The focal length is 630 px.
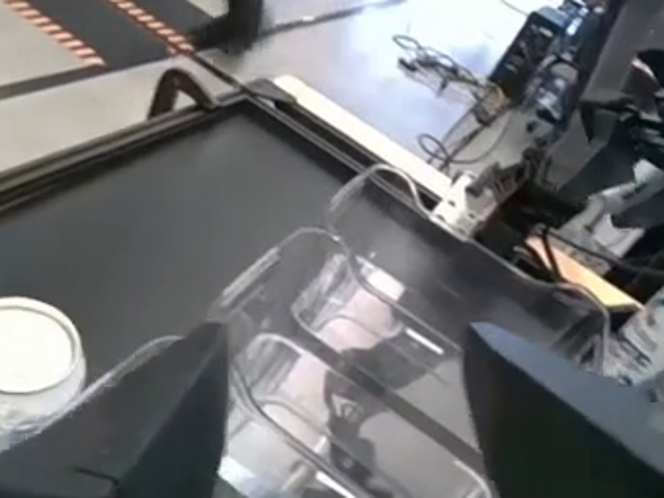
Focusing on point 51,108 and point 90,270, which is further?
point 51,108

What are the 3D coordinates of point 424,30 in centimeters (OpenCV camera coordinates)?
(66.8, -159.1, 463.1)

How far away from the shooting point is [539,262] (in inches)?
31.96

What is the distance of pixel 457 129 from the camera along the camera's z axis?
11.507 ft

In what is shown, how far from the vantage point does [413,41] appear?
4.38 m

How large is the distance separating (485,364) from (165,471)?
1.98 inches

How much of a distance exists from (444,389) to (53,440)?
536 millimetres

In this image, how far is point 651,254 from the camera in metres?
1.19

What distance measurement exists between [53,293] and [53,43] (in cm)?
237.5

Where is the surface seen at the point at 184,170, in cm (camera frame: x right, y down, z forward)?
(-15.5, -8.2, 65.6)

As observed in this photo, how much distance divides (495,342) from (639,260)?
1.17m

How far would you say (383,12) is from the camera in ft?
15.57

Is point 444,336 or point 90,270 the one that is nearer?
point 90,270

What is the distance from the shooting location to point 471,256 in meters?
0.76

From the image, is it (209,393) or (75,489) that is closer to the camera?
(75,489)

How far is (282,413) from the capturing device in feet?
1.56

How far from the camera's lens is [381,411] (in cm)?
51.9

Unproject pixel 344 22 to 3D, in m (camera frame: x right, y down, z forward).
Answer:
(0.079, -1.506, 4.204)

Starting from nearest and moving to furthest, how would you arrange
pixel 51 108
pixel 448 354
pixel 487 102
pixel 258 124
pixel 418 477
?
pixel 418 477, pixel 448 354, pixel 258 124, pixel 51 108, pixel 487 102

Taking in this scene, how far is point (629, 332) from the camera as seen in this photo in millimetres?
616

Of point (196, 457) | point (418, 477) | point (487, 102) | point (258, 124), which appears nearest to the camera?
point (196, 457)

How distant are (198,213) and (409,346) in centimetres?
23.9
